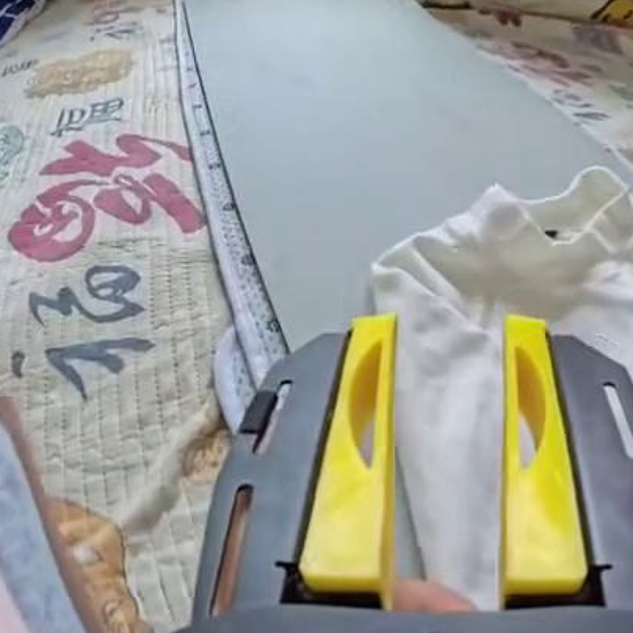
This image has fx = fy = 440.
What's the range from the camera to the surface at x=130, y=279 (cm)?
42.0
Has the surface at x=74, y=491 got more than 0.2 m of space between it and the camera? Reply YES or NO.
YES.
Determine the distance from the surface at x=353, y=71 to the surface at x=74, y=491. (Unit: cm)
68.5
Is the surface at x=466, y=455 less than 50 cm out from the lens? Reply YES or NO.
YES.
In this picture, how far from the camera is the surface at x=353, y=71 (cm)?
67.2
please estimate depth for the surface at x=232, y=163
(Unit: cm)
49.9
